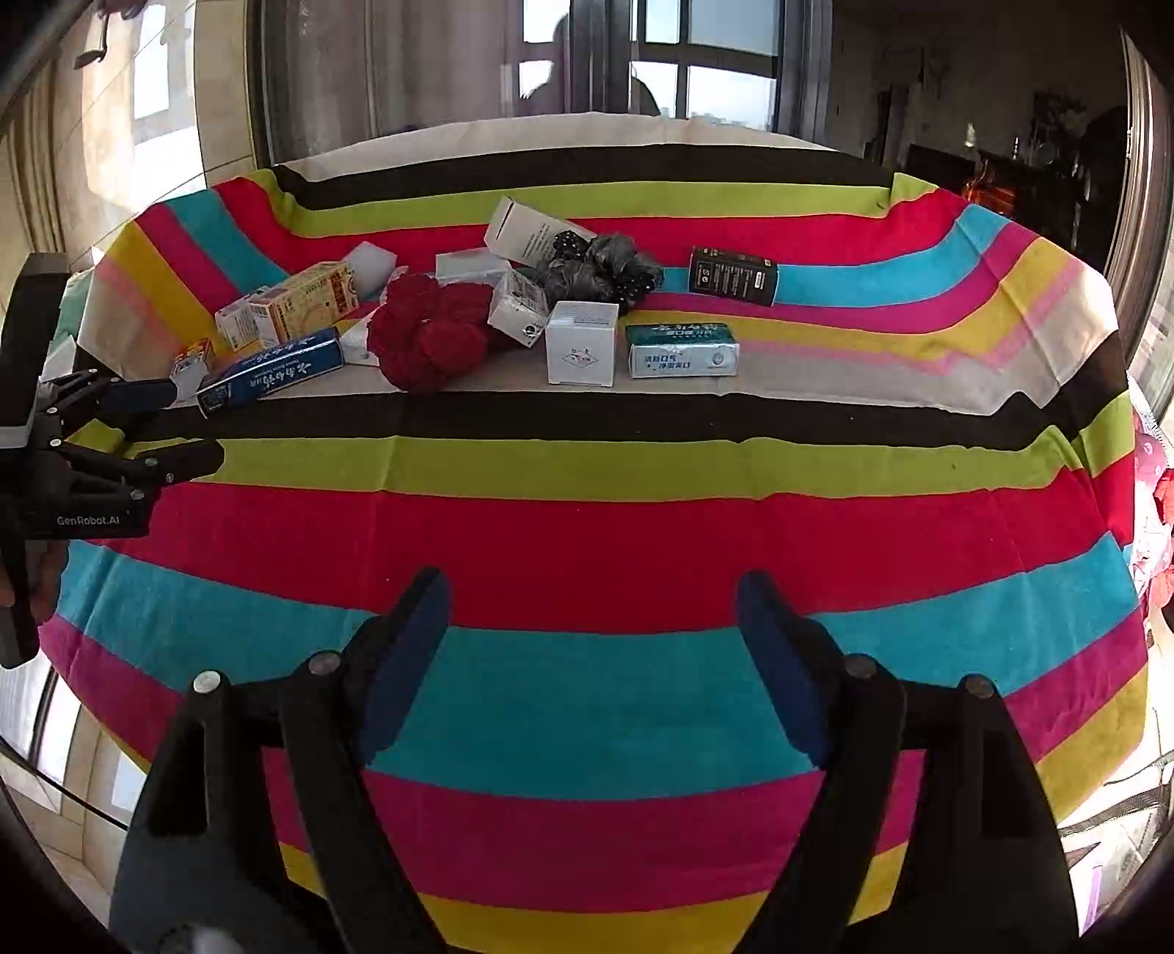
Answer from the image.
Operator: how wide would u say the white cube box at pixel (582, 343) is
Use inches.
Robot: The breadth of the white cube box at pixel (582, 343) is about 1.6 inches.
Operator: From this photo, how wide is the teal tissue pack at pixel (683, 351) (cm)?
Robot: The real-world width of the teal tissue pack at pixel (683, 351) is close to 3.4 centimetres.
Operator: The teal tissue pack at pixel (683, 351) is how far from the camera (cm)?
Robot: The teal tissue pack at pixel (683, 351) lies at roughly 27.1 centimetres from the camera.
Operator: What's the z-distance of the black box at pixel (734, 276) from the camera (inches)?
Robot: The black box at pixel (734, 276) is at a depth of 14.9 inches.
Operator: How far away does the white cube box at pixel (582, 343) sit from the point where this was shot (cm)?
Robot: The depth of the white cube box at pixel (582, 343) is 25.9 centimetres.
